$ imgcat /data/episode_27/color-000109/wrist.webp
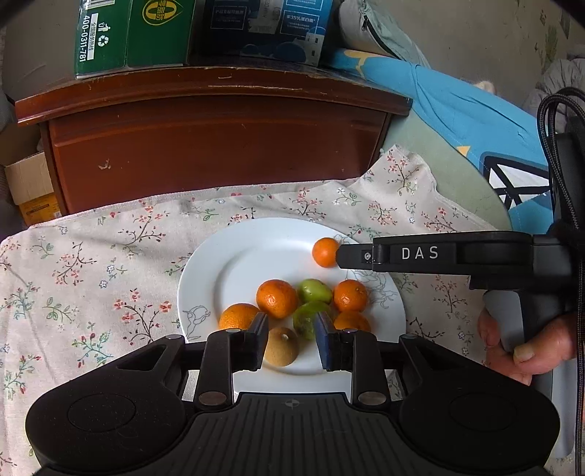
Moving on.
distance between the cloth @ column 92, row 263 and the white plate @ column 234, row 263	15 cm.
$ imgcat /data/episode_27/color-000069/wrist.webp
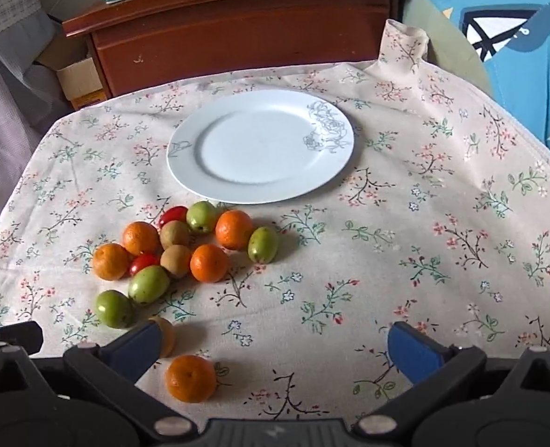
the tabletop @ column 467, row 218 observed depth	29 cm.
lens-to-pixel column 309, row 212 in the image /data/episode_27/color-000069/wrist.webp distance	31 cm.
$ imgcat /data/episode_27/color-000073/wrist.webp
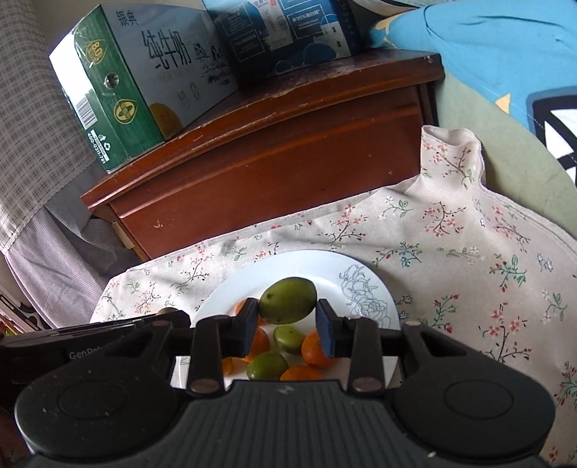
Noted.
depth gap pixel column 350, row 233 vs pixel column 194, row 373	25 cm.
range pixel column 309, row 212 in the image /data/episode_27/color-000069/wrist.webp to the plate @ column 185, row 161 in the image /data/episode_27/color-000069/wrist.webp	15 cm.
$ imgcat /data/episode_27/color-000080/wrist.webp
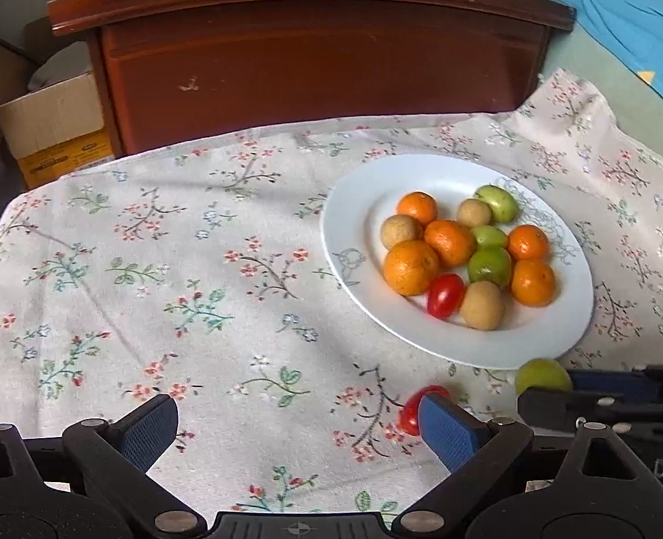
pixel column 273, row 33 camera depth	29 cm.
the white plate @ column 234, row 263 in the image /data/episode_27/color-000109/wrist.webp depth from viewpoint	25 cm.
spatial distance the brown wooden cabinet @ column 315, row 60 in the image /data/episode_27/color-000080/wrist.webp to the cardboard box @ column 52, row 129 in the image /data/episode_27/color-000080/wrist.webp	30 cm.
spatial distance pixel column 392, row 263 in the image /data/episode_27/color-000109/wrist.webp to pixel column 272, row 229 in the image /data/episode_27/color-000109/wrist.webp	17 cm.
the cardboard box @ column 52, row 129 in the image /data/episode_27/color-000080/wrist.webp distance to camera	37 cm.
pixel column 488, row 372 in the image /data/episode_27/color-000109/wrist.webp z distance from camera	6 cm.
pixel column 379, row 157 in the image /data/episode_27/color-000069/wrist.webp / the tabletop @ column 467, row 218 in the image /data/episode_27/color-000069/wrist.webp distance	11 cm.
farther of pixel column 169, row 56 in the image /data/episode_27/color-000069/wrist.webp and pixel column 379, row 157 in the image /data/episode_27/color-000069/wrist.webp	Pixel column 169, row 56 in the image /data/episode_27/color-000069/wrist.webp.
